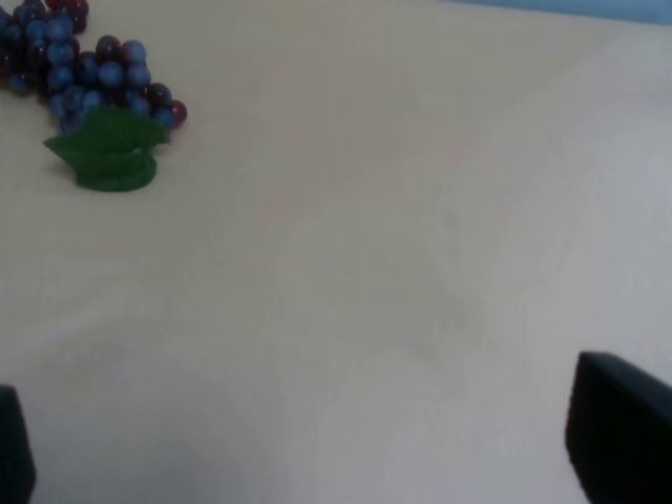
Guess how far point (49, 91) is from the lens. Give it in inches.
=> Looks like 19.9 inches.
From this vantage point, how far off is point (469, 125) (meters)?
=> 0.533 meters from the camera.
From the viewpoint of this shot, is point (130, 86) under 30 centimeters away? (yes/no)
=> No.
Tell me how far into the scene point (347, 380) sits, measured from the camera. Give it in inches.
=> Looks like 15.5 inches.
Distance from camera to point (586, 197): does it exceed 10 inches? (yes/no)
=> Yes.
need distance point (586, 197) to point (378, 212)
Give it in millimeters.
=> My estimate is 160 millimeters.
